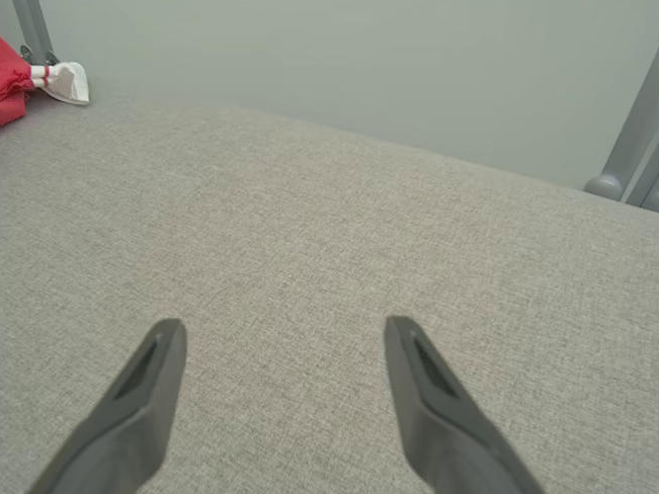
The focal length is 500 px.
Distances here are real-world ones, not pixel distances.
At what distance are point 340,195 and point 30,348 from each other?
204mm

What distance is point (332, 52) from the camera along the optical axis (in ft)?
2.359

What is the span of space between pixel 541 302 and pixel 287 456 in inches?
6.00

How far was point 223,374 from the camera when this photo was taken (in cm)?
21.3

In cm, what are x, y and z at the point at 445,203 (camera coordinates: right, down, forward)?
(7.4, -2.7, 33.8)

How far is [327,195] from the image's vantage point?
331mm

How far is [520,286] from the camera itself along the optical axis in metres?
0.272

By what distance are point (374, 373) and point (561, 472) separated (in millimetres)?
78

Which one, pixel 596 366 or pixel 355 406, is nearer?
pixel 355 406

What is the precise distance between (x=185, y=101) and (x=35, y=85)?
0.131m

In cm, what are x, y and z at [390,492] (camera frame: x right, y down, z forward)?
(2.2, 8.9, 17.8)

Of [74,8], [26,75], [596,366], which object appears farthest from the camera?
[74,8]

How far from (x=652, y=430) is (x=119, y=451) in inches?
8.51

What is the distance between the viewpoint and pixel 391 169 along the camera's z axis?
0.378 metres

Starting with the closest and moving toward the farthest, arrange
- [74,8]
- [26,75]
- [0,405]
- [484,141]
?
[0,405]
[26,75]
[484,141]
[74,8]

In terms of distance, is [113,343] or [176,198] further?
[176,198]

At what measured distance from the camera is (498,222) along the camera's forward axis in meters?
0.323

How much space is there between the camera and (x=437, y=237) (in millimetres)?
302

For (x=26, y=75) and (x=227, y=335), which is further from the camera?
(x=26, y=75)

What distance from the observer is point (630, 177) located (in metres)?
0.655

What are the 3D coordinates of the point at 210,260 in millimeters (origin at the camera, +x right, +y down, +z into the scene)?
(-66, 8, 271)

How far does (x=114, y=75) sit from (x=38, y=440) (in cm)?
88.1

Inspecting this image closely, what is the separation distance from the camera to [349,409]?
20.4 cm
